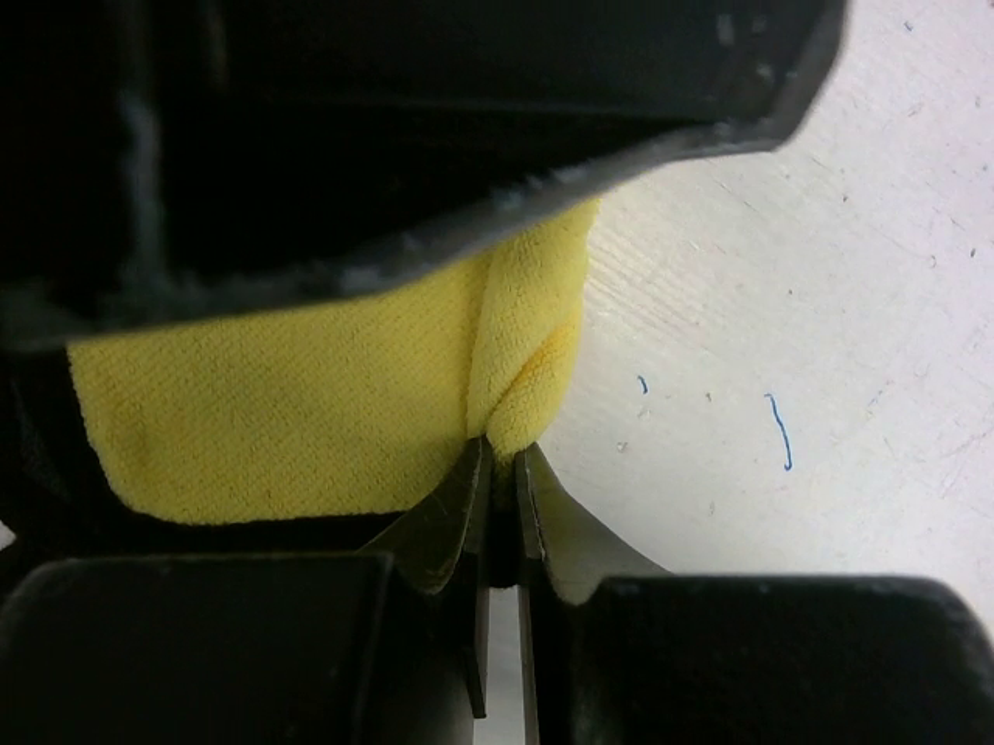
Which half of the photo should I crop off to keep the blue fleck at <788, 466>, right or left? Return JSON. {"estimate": "left"}
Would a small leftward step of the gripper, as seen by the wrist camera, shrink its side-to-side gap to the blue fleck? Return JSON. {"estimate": "no"}
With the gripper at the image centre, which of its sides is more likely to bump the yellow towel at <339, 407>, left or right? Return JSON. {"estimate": "left"}
